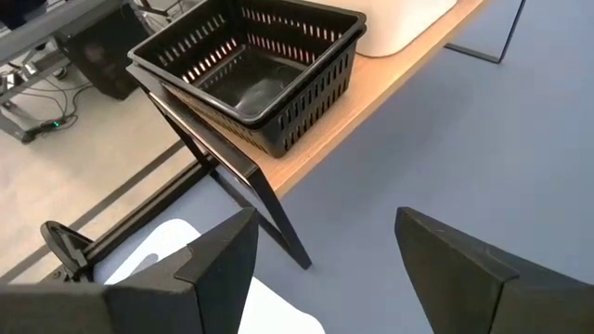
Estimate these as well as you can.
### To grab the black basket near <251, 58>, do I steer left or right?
Should be left.

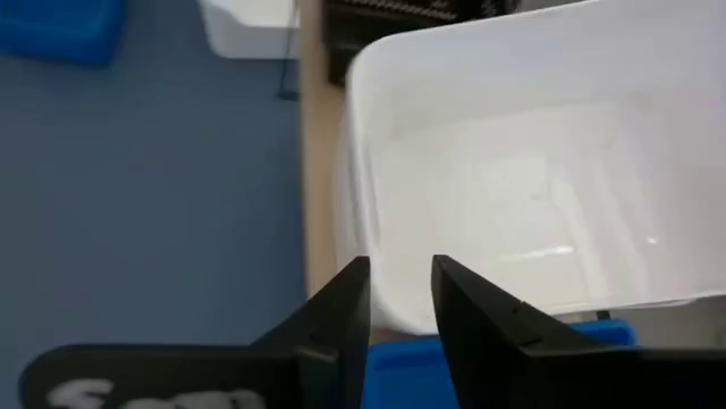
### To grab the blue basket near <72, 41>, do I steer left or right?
Should be left.

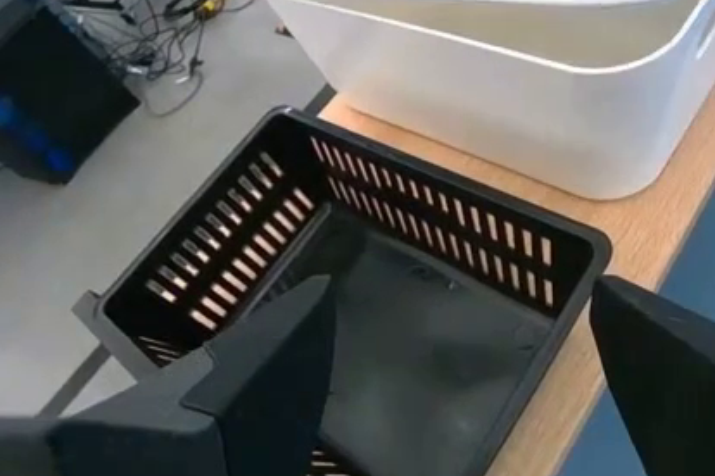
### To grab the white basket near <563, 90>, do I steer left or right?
Should be right.

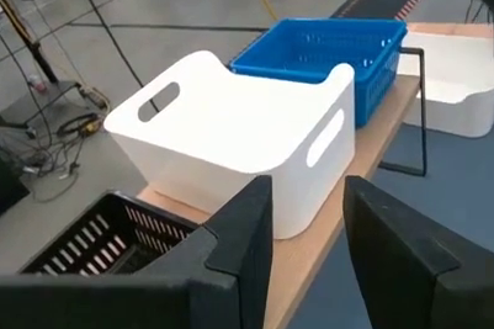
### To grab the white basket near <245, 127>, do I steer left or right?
Should be left.

